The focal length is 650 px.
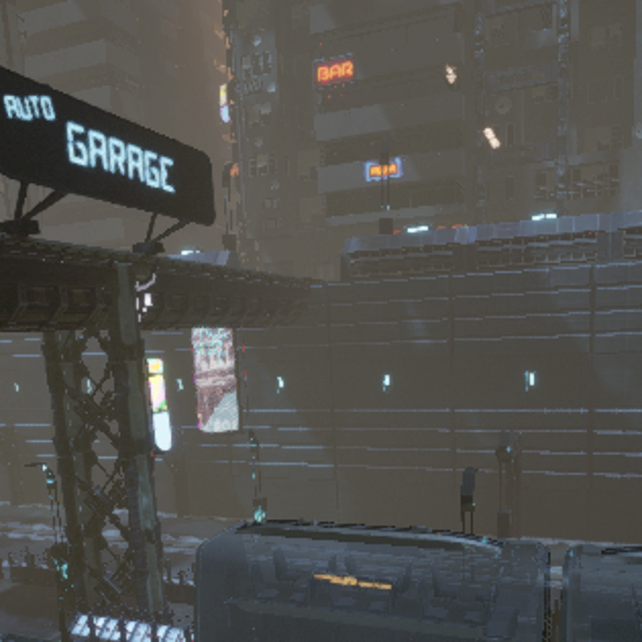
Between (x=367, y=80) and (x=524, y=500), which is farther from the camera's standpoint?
(x=367, y=80)

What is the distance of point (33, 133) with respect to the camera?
14573 mm

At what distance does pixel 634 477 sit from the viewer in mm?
26462

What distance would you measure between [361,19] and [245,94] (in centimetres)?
907

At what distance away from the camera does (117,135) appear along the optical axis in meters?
17.0

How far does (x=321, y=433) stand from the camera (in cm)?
3219

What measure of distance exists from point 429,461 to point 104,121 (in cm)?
2016

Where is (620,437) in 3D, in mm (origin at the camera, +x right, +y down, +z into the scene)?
(12771, 5005, 26741)

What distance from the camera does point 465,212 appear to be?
39.9m

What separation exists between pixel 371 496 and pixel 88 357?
1811cm

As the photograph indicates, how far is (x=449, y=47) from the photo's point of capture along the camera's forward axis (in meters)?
39.7

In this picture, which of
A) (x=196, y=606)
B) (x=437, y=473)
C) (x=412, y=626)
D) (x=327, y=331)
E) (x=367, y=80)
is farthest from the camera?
(x=367, y=80)

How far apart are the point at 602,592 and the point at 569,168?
26.8 metres

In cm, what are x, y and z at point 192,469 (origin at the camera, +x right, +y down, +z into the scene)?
(-701, 831, 3520)

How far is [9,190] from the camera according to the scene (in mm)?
43393

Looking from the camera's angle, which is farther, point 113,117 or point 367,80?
point 367,80

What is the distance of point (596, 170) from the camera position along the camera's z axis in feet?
131

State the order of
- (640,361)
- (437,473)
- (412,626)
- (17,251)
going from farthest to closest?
1. (437,473)
2. (640,361)
3. (17,251)
4. (412,626)

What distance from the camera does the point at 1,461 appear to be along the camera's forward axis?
129 feet

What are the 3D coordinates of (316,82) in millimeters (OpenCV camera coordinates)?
(-104, -13759, 42796)

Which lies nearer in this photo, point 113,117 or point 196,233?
point 113,117

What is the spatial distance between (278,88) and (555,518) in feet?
105

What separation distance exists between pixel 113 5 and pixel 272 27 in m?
14.2
